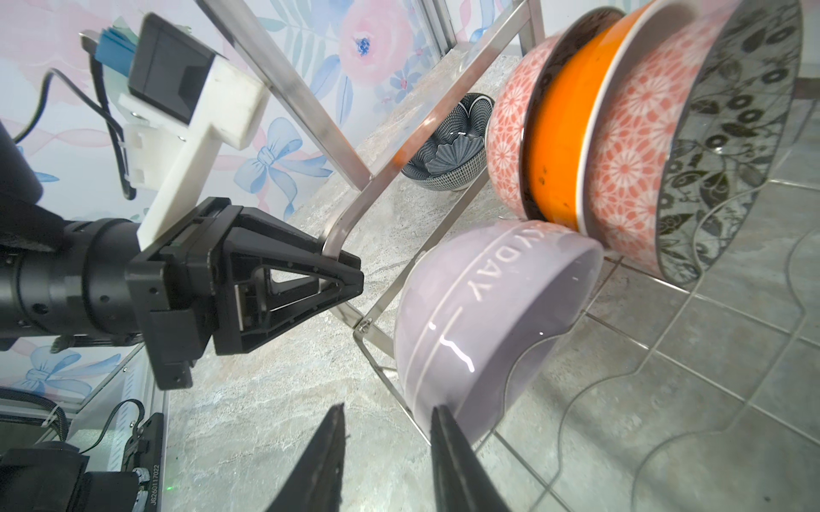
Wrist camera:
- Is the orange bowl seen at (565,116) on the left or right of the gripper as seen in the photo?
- Right, I think.
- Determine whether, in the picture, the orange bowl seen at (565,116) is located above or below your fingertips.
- In the picture, the orange bowl seen at (565,116) is above the fingertips.
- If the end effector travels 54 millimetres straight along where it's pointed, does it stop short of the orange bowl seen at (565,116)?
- yes
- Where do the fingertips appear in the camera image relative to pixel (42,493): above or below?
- In the camera image, the fingertips are above pixel (42,493).
